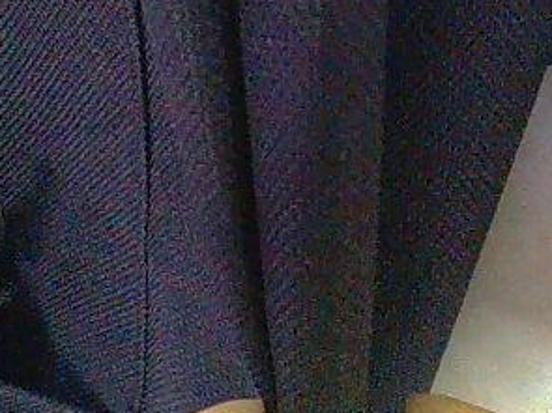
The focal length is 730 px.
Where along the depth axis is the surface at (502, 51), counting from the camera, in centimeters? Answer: About 8.7 cm from the camera.
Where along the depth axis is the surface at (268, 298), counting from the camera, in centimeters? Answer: About 8.8 cm from the camera.
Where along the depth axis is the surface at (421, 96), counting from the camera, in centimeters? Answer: About 9.1 cm from the camera.
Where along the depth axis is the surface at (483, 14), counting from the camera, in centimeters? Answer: About 8.6 cm from the camera.
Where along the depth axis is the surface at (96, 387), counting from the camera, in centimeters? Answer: About 15.0 cm from the camera.
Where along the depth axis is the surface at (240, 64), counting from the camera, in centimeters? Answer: About 7.9 cm from the camera.
